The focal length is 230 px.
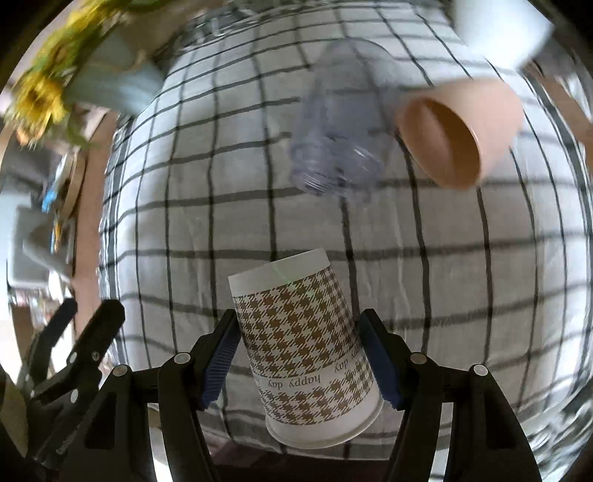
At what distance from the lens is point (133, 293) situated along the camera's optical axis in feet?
0.749

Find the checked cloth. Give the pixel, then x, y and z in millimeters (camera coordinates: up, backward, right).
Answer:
[482, 282], at (-21, -135, 143)

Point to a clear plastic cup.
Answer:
(341,141)

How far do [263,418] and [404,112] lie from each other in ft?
0.921

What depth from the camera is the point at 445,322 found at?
0.142 metres

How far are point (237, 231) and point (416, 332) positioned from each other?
0.167 m

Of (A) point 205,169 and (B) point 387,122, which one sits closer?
(B) point 387,122

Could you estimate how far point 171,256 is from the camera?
211 mm

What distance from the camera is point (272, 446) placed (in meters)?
0.168

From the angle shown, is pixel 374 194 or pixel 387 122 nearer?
pixel 387 122

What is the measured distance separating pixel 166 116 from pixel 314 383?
13.87 inches

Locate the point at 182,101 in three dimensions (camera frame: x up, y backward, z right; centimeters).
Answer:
(21.4, -23.4, -16.2)

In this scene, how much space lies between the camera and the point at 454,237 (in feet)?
0.474

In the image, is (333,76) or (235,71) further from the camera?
(235,71)

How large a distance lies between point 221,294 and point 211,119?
19.3cm

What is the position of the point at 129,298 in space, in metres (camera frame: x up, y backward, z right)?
(-0.057, -0.231, -0.220)

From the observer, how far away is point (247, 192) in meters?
0.192

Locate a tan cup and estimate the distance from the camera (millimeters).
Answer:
[456,130], 117 millimeters

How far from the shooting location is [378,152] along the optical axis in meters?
0.119

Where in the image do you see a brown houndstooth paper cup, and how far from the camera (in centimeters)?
(304,345), 9.0 centimeters

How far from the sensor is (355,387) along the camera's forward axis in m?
0.091
